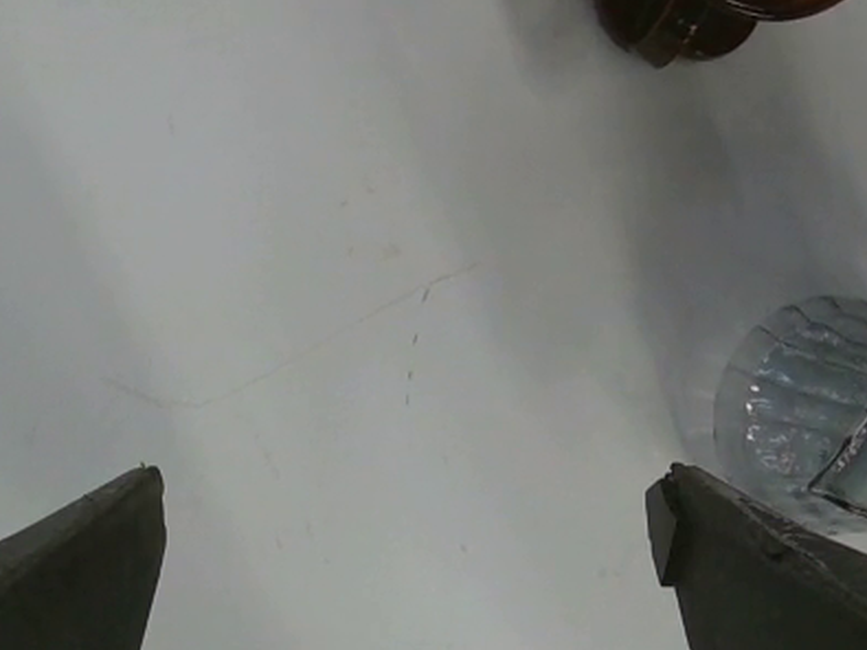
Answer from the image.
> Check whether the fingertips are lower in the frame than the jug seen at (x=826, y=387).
Yes.
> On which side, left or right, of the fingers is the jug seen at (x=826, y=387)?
Right, as far as I can tell.
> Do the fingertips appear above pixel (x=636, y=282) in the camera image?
No.
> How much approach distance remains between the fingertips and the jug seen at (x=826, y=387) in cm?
Roughly 14.8 centimetres.
